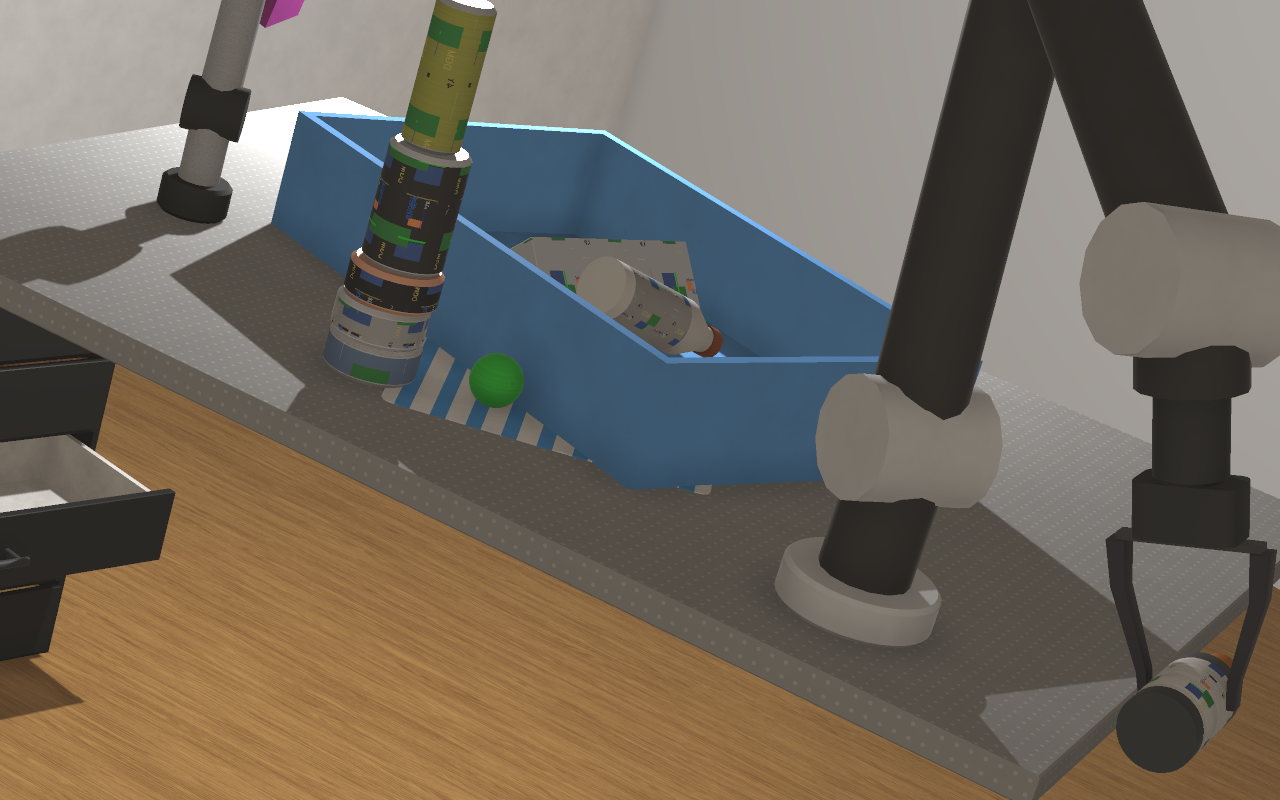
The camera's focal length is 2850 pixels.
Measured from the camera, the bottle seen at (1176,712) is 191 cm away.
The camera depth at the can seen at (448,75) is 243 cm.
The camera's distance to the surface at (602,791) is greater than its distance to the surface at (726,338) by 107 cm.
Along the camera's viewing axis, the surface at (974,361) is 225 cm out.
Along the camera's viewing axis, the surface at (119,47) is 530 cm out.
Going straight from the surface at (602,791) to the can seen at (448,75) covers 177 cm.
The image puts the surface at (705,431) at a depth of 248 cm.
